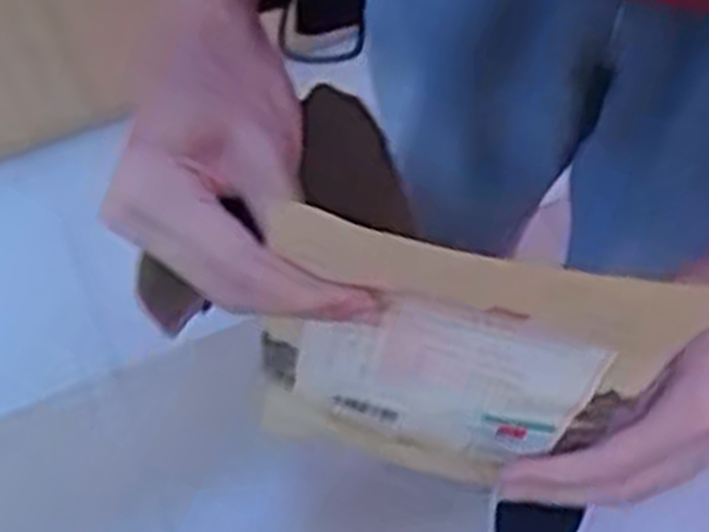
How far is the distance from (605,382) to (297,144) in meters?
0.14

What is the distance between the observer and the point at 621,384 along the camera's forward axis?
400 mm

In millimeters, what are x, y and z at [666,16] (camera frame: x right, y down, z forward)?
(177, -142, 637)

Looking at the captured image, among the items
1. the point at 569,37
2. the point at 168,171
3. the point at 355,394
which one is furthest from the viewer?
the point at 569,37

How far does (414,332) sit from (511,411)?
6.2 centimetres

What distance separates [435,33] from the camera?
684 mm

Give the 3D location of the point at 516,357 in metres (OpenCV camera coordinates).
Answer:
(0.058, 0.033, 0.405)

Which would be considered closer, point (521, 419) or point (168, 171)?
point (168, 171)

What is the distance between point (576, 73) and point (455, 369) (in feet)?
1.06

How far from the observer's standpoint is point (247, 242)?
0.36 meters

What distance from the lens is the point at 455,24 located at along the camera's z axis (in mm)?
671

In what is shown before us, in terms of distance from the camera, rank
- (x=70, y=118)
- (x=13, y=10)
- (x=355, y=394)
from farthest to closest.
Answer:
(x=70, y=118), (x=13, y=10), (x=355, y=394)

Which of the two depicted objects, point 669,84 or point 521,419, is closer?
point 521,419

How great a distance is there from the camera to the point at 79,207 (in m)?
1.98

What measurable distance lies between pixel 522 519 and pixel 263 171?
97.5 centimetres

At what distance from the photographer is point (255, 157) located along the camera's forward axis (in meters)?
0.39

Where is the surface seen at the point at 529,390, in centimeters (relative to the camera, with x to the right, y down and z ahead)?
(6.5, 4.7, 42.0)

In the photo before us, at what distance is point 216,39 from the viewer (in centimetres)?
39.9

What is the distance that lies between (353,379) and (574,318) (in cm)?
11.1

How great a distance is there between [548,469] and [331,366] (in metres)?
0.10

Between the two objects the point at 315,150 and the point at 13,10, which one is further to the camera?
the point at 13,10

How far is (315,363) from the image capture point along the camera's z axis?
0.43 meters

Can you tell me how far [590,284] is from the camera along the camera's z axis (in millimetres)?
341
